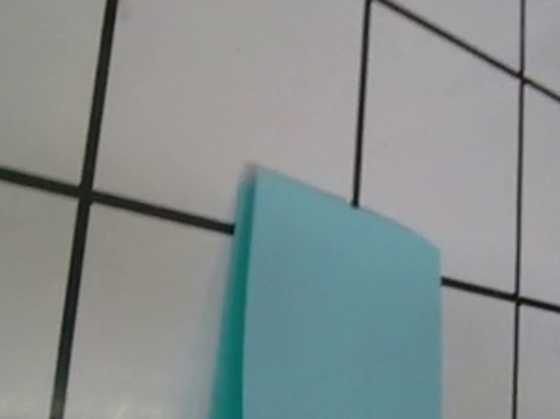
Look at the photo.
Estimate how far from the lens the spot at pixel (529, 276) is. Answer: About 0.323 metres from the camera.
Has the spot at pixel (417, 64) got more than 0.5 metres of space between it and the camera? Yes or no? Answer: No
How far is the spot at pixel (529, 276) from the spot at pixel (250, 380)? Answer: I get 0.158 metres.
